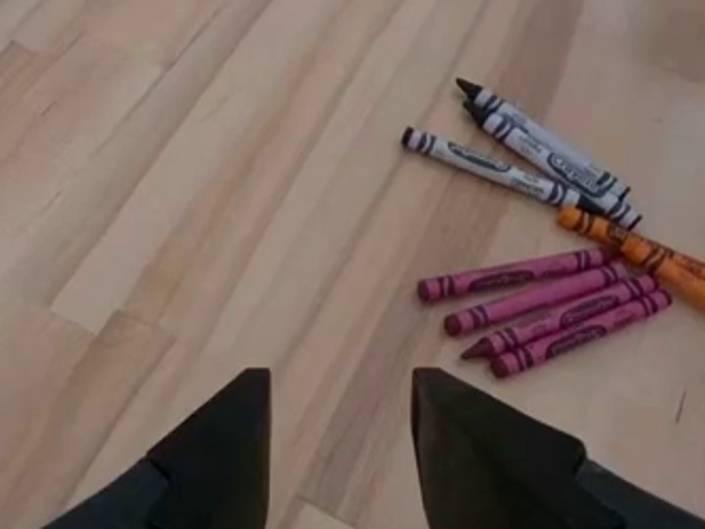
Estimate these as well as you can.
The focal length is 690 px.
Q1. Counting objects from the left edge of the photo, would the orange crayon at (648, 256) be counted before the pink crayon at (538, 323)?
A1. No.

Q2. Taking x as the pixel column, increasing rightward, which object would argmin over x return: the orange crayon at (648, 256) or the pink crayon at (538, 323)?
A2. The pink crayon.

